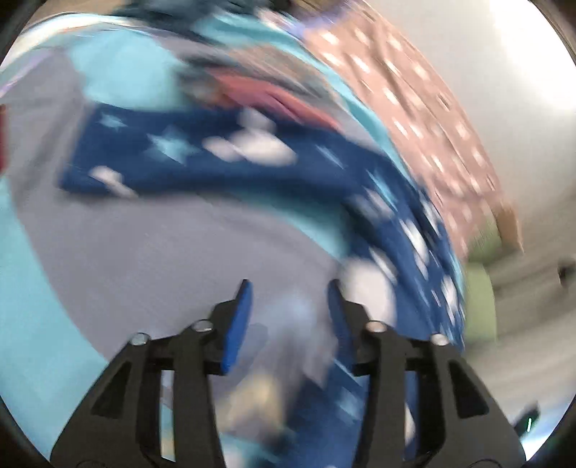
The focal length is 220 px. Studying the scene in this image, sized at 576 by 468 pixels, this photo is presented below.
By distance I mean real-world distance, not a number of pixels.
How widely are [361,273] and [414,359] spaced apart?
0.488 feet

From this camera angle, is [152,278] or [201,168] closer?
[152,278]

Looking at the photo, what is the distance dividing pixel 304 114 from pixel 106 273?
0.310 metres

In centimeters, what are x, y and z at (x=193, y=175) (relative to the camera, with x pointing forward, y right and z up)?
(19.3, -9.1, 5.2)

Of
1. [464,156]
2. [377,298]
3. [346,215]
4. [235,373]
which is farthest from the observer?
[464,156]

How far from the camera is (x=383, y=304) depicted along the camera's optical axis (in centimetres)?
20.5

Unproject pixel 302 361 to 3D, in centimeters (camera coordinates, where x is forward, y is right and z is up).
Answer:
(15.3, 1.0, -10.4)

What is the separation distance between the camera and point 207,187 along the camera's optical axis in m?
0.200

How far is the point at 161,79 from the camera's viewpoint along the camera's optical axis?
0.794 feet

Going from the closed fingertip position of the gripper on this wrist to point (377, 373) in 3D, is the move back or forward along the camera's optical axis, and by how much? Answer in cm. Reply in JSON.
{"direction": "back", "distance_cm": 7.7}

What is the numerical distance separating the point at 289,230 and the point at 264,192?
1.84 inches

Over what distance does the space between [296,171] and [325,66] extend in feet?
2.023

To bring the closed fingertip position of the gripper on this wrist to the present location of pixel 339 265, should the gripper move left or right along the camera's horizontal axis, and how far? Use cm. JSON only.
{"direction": "right", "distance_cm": 4.9}

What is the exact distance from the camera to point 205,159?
0.650ft

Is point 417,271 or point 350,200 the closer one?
point 350,200

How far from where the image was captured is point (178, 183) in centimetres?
19.2

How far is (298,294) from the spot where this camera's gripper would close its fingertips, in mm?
53

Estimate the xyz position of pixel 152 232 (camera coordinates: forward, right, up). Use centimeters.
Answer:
(15.8, -11.2, -0.2)

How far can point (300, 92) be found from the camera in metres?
0.279

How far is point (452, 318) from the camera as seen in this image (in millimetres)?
366

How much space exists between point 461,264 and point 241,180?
137.2 centimetres

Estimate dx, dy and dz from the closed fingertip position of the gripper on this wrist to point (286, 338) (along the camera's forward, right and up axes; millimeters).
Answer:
(26, -2, -48)

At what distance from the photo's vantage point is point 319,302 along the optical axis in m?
0.185

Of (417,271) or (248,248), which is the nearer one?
(248,248)

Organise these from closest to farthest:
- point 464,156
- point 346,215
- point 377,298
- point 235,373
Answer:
1. point 235,373
2. point 377,298
3. point 346,215
4. point 464,156

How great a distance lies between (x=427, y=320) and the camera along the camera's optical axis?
0.859ft

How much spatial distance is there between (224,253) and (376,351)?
0.135 metres
